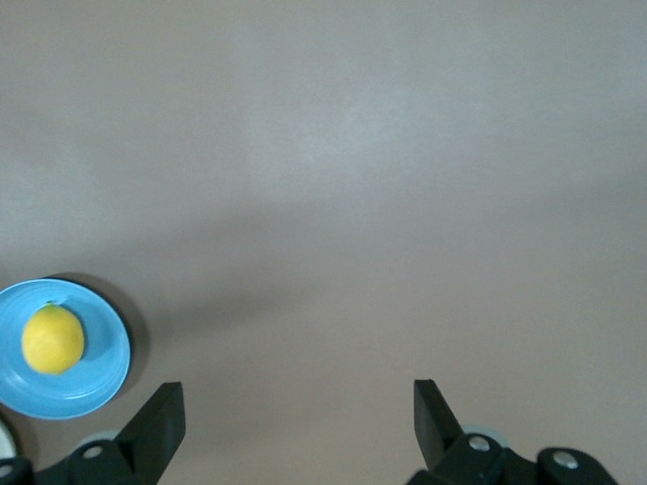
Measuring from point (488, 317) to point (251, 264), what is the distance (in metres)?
0.358

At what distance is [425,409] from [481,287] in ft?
1.580

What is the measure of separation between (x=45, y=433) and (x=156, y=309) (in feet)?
0.842

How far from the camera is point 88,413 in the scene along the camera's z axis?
56.8 centimetres

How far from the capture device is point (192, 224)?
0.528 metres

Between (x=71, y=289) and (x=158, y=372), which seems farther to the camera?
(x=158, y=372)

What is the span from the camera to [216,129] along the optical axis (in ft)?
1.665

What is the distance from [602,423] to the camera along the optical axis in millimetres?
627

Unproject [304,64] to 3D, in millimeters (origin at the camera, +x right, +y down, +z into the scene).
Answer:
(-27, -231, 500)

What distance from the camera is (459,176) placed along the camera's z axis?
54.0 cm

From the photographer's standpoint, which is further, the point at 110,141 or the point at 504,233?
the point at 504,233

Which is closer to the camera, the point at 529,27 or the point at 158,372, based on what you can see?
the point at 529,27

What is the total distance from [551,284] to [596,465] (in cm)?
55.3

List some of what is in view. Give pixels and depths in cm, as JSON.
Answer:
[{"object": "blue plate", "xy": [105, 356], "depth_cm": 54.3}, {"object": "lemon", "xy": [53, 340], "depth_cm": 48.7}]

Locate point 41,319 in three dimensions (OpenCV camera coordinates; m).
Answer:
(-0.358, 0.096, 0.489)

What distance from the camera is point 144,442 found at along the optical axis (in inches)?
4.56

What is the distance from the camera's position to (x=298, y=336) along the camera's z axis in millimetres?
568

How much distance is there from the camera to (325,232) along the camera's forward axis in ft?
1.778
